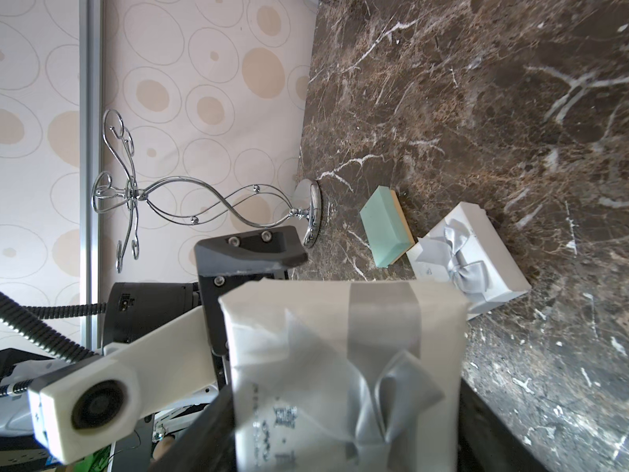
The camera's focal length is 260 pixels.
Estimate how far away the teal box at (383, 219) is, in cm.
30.0
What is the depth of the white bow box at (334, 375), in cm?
7.4
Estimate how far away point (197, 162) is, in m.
0.637
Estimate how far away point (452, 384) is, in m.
0.073
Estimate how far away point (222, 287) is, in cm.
17.1
